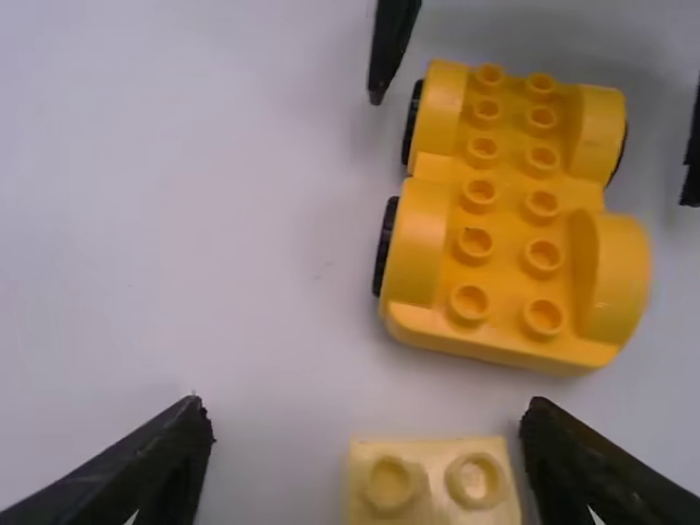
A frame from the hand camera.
What's the spacing between the jaw tips and the pale yellow block @ (436, 481)?
22 mm
